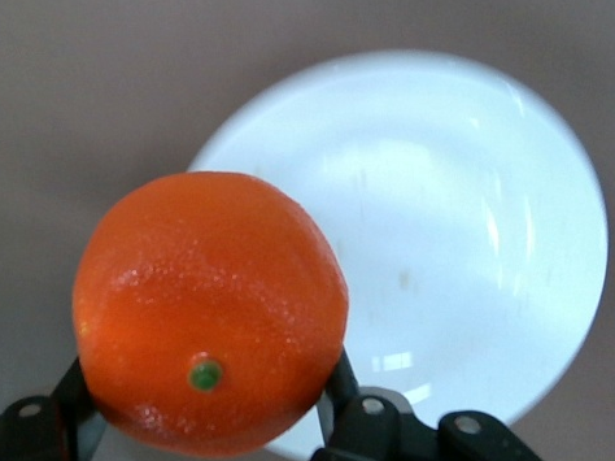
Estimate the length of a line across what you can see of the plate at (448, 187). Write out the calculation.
Real size ≈ 21.3 cm
Opposite edges: (315, 66), (561, 376)
Size in pixels = sqrt((561 - 315)^2 + (376 - 66)^2) = 396 px
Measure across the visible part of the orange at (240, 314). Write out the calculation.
Real size ≈ 6.6 cm
Opposite edges: (73, 314), (345, 314)
Size in pixels = 345 - 73 = 272 px
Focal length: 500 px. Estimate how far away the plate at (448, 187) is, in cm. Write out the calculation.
Distance from the camera = focal length * real size / size in pixels = 500 * 21.3 / 396 = 26.9 cm
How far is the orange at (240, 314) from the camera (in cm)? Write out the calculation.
Distance from the camera = focal length * real size / size in pixels = 500 * 6.6 / 272 = 12.1 cm
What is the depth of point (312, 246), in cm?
12.5
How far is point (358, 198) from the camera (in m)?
0.273
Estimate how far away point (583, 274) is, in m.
0.261
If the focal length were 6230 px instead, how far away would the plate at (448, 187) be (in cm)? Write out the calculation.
Distance from the camera = focal length * real size / size in pixels = 6230 * 21.3 / 396 = 335.1 cm
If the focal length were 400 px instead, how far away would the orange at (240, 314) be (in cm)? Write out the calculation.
Distance from the camera = focal length * real size / size in pixels = 400 * 6.6 / 272 = 9.7 cm
